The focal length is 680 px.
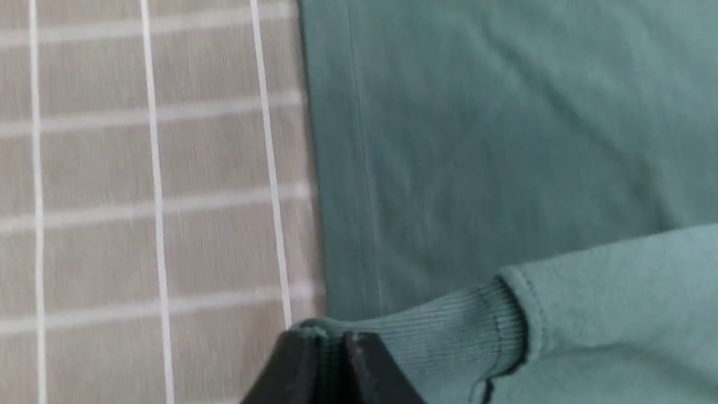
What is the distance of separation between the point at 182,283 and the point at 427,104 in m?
0.125

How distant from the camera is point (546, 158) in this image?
0.286m

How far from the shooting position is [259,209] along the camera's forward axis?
0.270m

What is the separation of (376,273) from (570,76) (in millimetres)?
120

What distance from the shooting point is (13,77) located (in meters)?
0.276

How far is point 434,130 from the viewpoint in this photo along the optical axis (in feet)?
0.937

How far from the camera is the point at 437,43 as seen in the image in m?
0.297

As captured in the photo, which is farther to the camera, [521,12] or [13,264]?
[521,12]

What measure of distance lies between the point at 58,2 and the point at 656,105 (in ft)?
0.848

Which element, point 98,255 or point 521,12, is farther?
point 521,12

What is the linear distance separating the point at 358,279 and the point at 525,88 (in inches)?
4.32

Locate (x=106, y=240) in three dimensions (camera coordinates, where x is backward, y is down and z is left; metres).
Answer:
(-0.261, 0.015, 0.099)

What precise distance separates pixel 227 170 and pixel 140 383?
0.089 metres

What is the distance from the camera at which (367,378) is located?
0.316 feet

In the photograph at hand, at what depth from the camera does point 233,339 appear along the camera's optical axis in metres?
0.255

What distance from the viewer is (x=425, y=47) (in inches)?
11.64

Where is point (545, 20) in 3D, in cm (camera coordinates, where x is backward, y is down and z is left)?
(-30.4, -7.9, -8.1)

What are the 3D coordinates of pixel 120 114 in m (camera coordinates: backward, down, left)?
(-0.276, -0.036, 0.098)

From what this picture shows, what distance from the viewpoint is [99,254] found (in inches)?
10.21

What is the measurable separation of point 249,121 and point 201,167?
0.092 ft
